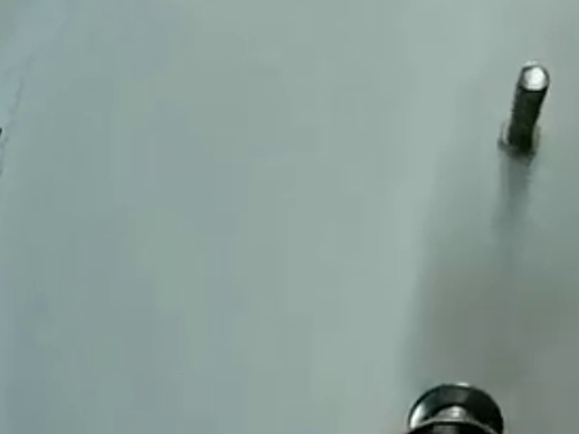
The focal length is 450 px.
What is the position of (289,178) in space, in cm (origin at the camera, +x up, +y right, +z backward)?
(1.7, 0.0, -20.1)

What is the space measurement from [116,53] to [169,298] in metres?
0.16

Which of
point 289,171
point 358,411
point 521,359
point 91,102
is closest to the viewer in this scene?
point 521,359

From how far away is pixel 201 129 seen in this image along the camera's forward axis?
226 millimetres

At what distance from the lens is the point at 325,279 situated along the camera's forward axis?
18.8cm

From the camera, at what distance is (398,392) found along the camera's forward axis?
170 millimetres

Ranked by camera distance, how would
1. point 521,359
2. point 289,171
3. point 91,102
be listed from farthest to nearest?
point 91,102
point 289,171
point 521,359

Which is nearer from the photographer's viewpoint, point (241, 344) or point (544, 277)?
point (544, 277)

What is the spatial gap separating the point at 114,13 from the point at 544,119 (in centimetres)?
28.4

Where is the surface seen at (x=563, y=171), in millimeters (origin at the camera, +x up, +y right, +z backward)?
(20, 107, -153)

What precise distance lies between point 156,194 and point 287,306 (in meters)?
0.10

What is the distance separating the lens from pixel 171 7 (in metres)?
0.25

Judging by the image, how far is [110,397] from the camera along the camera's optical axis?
237 millimetres

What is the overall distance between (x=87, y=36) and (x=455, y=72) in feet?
0.86

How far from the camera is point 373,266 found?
0.18m

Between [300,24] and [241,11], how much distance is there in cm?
4.1

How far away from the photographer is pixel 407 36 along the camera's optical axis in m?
0.19

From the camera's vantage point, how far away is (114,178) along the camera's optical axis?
249mm

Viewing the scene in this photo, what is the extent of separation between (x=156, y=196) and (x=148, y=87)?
0.220 ft

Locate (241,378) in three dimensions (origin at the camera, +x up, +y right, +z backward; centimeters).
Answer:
(-7.3, -2.6, -20.1)

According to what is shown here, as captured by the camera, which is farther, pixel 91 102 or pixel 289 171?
pixel 91 102

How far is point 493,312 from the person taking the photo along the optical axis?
15.8 centimetres

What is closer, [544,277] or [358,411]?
[544,277]
